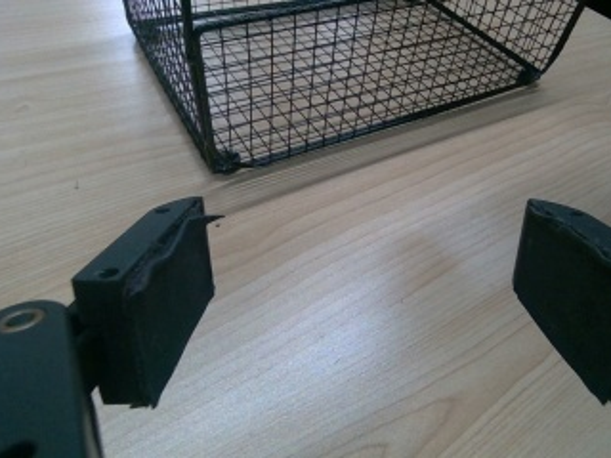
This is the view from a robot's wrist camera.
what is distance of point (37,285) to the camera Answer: roughly 22cm
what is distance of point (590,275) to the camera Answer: roughly 7cm
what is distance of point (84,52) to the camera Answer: roughly 35cm
